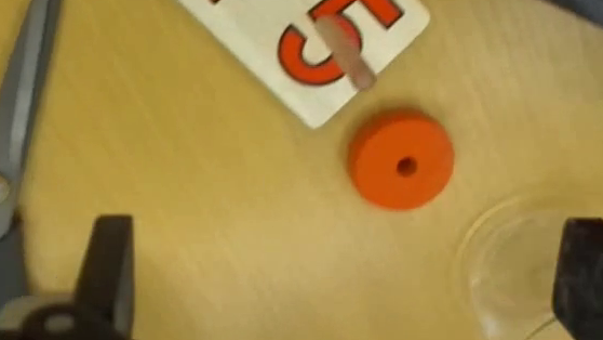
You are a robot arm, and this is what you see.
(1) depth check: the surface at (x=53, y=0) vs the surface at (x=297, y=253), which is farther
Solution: surface at (x=297, y=253)
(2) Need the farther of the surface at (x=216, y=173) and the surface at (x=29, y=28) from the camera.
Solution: surface at (x=216, y=173)
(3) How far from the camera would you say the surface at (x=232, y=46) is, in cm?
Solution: 25.6
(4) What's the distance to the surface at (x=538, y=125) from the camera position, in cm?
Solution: 29.9
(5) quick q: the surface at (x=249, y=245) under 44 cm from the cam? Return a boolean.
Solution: true
